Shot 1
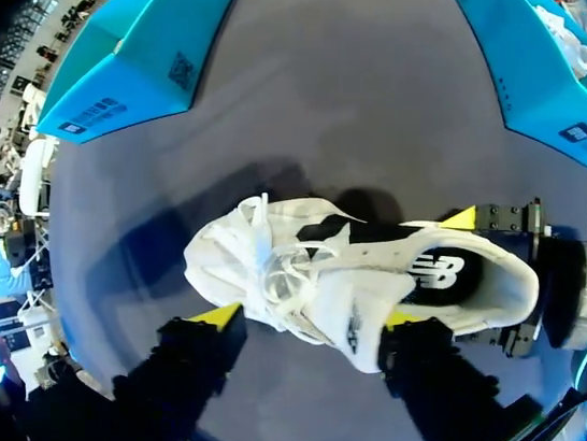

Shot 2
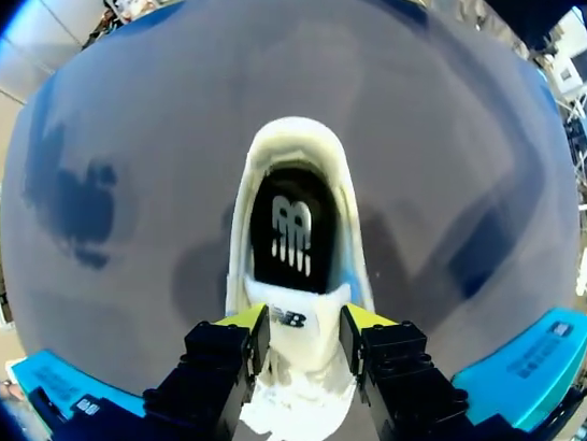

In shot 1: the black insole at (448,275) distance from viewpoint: 15.8 cm
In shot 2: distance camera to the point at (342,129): 21.5 cm
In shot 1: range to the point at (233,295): 16.7 cm
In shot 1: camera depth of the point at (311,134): 22.1 cm
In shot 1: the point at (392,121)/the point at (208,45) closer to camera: the point at (392,121)
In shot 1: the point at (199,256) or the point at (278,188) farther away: the point at (278,188)
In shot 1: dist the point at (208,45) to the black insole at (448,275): 40.4 cm
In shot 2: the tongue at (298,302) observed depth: 11.3 cm
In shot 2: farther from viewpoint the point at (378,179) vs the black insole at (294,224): the point at (378,179)
